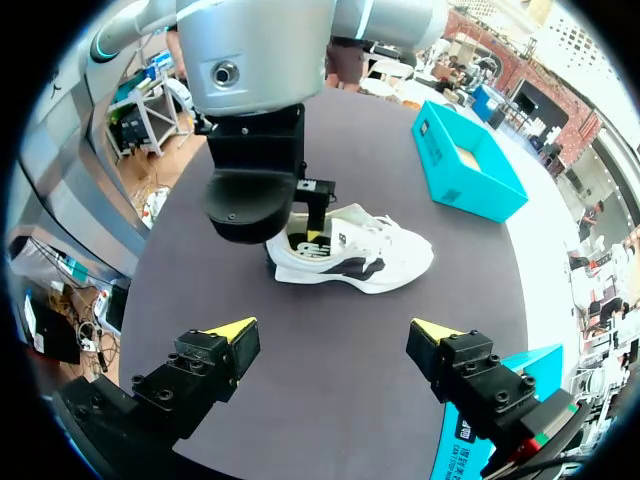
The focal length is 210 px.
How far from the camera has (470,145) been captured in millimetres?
647

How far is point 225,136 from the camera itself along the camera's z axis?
12.0cm

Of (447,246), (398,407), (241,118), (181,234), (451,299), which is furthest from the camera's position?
(447,246)

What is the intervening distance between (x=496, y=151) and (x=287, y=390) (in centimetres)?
90.1

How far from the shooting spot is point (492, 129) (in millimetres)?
3146

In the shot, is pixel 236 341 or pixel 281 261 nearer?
pixel 236 341

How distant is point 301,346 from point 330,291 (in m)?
0.104

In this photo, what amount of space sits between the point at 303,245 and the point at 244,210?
20.3 cm

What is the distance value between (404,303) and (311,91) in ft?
1.165

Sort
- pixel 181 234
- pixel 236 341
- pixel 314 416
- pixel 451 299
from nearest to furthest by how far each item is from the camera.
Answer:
pixel 236 341 → pixel 314 416 → pixel 181 234 → pixel 451 299

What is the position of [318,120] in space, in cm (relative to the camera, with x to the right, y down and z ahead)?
(-5.1, -39.3, 57.7)

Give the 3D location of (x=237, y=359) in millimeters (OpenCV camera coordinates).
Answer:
(-45, 53, 80)

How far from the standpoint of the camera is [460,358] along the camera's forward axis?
2.39 inches

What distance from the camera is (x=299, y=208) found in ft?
1.345

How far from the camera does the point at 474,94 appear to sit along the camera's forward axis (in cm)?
289.8

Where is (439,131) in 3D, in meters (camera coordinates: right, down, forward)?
(0.285, -0.311, 0.461)

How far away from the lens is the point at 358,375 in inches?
11.44

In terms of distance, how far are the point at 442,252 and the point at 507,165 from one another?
441mm

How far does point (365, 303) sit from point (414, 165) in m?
0.427

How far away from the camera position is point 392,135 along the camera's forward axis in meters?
0.607

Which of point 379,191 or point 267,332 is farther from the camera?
point 379,191

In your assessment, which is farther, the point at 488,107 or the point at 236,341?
the point at 488,107

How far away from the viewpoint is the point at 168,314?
0.270 meters
